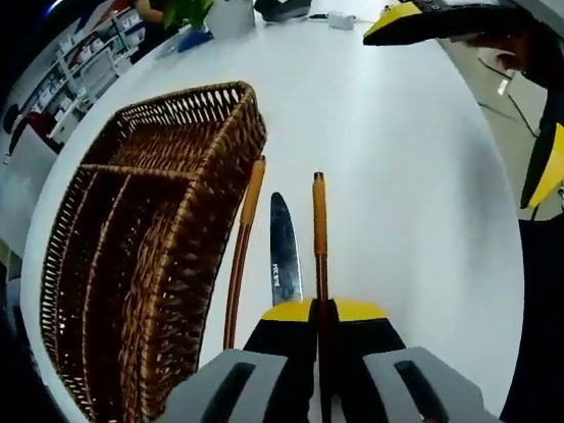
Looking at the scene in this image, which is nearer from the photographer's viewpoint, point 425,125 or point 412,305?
point 412,305

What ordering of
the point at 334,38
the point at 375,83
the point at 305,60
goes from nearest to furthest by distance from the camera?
the point at 375,83 → the point at 305,60 → the point at 334,38

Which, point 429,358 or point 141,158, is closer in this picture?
point 429,358

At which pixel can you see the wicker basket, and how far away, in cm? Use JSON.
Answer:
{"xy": [152, 263], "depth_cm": 14.8}

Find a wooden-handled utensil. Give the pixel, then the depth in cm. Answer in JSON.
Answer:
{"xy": [318, 217], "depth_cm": 13.4}

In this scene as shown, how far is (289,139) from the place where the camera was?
184 mm

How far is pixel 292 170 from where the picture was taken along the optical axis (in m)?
0.167

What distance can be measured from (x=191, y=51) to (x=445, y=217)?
645 mm

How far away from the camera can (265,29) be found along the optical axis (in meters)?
0.391

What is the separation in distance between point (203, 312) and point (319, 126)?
0.178 meters

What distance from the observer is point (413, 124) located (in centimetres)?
16.7

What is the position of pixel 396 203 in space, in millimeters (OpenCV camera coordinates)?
(80, -6, 137)

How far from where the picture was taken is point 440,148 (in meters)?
0.150

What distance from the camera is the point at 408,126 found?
0.167 m

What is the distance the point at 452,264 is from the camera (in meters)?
0.109

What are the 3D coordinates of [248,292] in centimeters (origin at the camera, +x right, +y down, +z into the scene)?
(-2.3, 5.2, 13.2)

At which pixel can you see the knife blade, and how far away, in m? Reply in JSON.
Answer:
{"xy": [282, 253], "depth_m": 0.132}

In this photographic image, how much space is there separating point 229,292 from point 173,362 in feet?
0.204

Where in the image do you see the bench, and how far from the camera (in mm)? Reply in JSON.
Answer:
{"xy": [408, 161], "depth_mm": 151}

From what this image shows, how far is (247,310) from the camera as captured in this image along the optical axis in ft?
0.415
